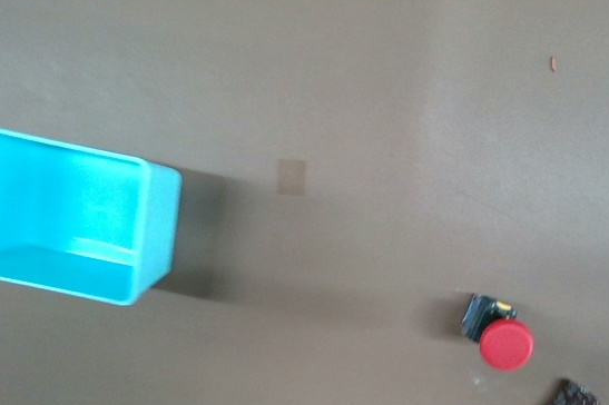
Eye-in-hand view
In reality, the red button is 0.04 m wide.
